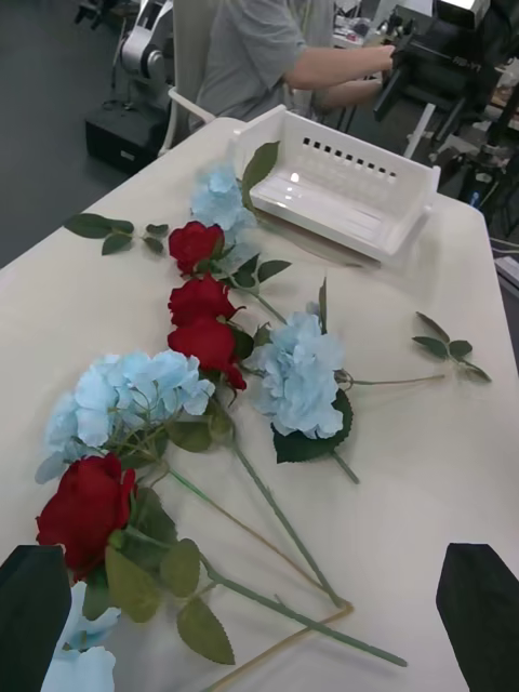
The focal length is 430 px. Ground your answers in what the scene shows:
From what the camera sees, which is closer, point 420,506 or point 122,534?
point 122,534

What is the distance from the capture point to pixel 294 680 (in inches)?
12.55

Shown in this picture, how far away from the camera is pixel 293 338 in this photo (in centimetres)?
45.6

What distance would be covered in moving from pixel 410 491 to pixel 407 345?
0.785 feet

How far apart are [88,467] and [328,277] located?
500mm

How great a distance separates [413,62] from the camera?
47.0 cm

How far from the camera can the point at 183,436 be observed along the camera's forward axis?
0.43 metres

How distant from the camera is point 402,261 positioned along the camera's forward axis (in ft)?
2.62

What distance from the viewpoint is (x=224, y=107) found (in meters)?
1.32

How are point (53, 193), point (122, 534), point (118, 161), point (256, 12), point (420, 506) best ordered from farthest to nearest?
point (118, 161) → point (53, 193) → point (256, 12) → point (420, 506) → point (122, 534)

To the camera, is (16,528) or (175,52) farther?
(175,52)

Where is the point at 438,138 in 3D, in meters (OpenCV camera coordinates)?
(0.205, -0.235, 0.474)

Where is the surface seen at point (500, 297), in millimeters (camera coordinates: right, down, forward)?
(459, -92, 796)

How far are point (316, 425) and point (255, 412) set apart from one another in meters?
0.08

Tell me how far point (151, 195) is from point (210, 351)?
1.416 ft

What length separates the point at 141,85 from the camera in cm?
220.1

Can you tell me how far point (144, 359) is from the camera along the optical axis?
1.258 feet

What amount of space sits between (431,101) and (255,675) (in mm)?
596

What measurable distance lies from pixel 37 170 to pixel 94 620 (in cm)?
234.3

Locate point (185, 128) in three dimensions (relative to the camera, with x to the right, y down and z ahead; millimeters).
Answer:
(-251, -766, 1477)

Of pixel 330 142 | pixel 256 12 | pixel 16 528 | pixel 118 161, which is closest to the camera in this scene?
pixel 16 528

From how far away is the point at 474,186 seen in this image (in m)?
1.23

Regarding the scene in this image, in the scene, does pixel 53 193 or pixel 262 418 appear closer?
pixel 262 418
